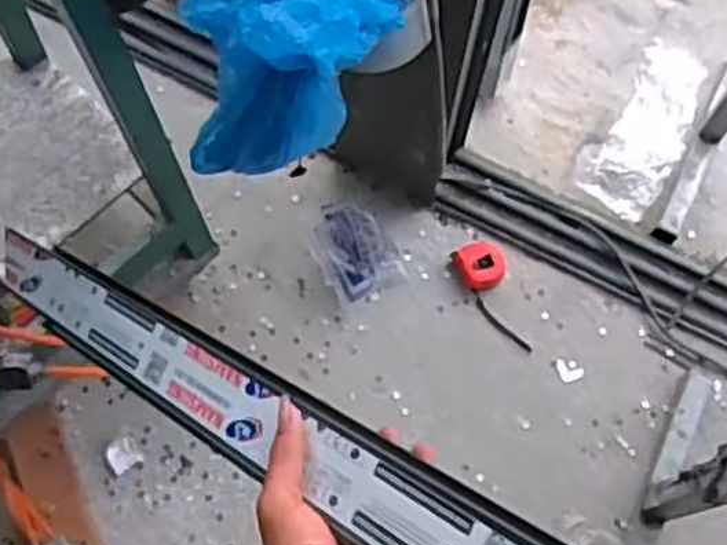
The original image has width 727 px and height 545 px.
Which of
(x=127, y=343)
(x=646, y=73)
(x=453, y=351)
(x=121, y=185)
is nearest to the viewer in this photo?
(x=127, y=343)

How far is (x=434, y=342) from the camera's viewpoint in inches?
56.94

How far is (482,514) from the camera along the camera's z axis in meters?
0.484

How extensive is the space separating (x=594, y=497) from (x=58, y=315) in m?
0.896

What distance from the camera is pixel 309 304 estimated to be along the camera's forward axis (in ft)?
4.820

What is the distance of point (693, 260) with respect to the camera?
5.007 feet

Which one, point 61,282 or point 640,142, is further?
point 640,142

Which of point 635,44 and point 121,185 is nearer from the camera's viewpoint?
point 121,185

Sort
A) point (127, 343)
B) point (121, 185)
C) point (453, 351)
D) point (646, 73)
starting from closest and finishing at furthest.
point (127, 343) < point (121, 185) < point (453, 351) < point (646, 73)

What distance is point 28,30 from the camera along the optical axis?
1252 millimetres

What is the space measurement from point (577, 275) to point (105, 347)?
0.966 meters

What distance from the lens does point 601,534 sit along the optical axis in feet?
4.363

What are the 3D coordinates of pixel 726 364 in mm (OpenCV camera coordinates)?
(574, 144, 1456)

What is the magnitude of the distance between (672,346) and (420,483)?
41.57 inches

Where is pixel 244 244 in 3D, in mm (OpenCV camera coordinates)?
(-196, -47, 1504)

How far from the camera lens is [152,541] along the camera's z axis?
1.375m

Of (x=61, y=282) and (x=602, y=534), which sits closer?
(x=61, y=282)

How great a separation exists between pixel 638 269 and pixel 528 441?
34.1 centimetres

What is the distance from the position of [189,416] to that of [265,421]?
7.6cm

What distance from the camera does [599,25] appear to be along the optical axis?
1671mm

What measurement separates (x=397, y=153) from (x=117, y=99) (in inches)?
22.93

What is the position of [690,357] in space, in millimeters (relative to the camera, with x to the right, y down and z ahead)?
(517, 133, 1453)

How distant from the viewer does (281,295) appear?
58.01 inches
